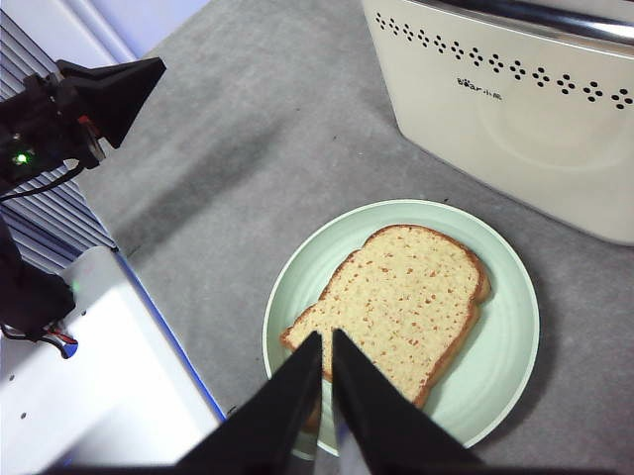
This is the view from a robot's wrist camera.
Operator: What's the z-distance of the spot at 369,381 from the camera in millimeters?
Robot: ~90 mm
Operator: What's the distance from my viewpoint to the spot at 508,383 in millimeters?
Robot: ~293 mm
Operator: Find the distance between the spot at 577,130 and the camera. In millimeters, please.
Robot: ~244 mm
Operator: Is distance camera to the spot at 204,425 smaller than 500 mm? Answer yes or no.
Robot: yes
